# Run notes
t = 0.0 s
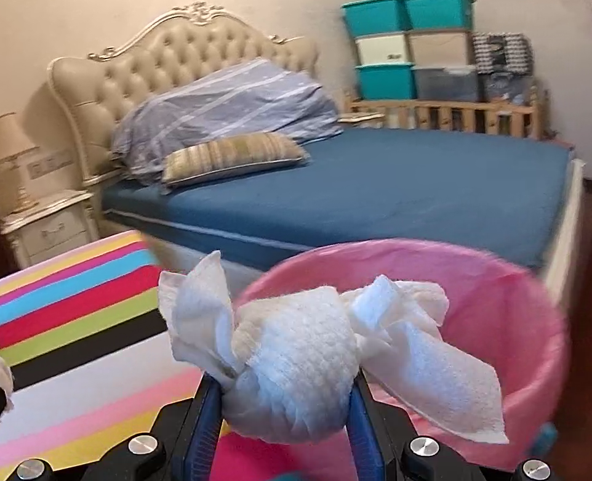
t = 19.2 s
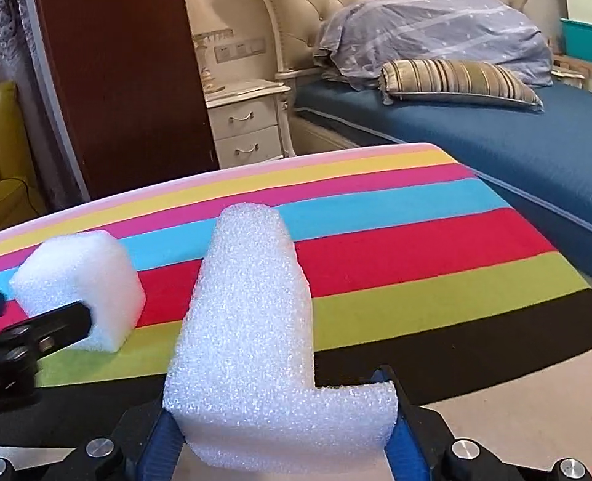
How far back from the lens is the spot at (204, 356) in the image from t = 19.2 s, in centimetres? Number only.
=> 10.5
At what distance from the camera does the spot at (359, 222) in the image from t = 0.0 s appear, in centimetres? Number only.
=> 82.1
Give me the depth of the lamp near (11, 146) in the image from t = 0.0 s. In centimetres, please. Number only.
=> 139.0
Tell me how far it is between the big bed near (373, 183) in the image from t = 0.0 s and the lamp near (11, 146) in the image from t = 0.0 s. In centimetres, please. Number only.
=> 161.7
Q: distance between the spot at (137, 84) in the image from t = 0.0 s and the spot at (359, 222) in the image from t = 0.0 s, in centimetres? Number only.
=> 171.0
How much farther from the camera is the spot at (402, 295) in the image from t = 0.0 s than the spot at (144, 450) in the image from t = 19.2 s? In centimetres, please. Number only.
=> 5.1
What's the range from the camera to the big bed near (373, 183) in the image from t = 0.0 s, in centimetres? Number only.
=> 108.6
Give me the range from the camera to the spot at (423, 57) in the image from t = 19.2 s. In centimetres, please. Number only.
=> 140.4
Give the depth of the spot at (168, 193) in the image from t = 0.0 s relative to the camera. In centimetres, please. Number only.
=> 135.5
